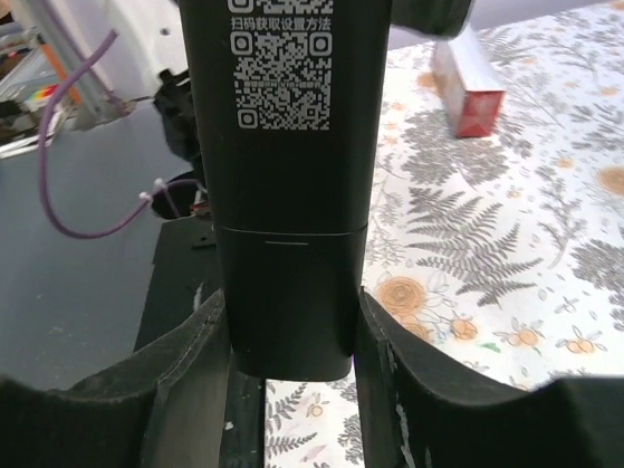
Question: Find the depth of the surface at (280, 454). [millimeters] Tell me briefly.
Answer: The range from the camera to the surface at (280, 454) is 294 millimeters.

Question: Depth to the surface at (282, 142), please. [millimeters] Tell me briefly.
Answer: The range from the camera to the surface at (282, 142) is 94 millimeters.

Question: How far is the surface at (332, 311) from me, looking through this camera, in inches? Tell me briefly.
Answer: The surface at (332, 311) appears at a camera distance of 4.9 inches.

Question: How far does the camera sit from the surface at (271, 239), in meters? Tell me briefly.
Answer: The camera is separated from the surface at (271, 239) by 0.110 meters.

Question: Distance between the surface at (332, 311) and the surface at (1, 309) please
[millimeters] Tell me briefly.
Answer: The distance from the surface at (332, 311) to the surface at (1, 309) is 474 millimeters.

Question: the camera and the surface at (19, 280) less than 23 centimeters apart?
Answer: No

